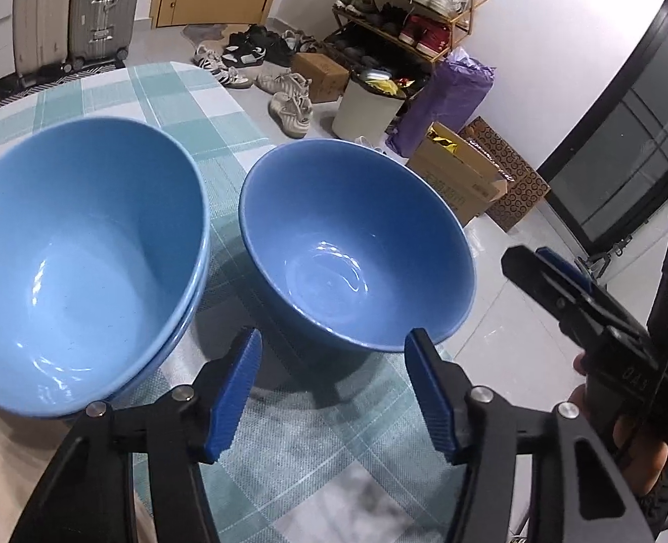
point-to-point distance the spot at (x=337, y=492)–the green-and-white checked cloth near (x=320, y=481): 0.7 inches
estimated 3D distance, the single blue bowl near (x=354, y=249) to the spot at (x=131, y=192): 8.5 inches
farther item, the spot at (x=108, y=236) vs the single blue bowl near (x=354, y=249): the single blue bowl near (x=354, y=249)
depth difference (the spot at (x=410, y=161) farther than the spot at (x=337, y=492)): 41.9 inches
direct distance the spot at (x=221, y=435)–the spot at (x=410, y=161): 53.5 inches
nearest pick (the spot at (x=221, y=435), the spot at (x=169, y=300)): the spot at (x=221, y=435)
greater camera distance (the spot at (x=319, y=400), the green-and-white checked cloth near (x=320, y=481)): the spot at (x=319, y=400)
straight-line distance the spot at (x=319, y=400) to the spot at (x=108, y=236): 8.8 inches
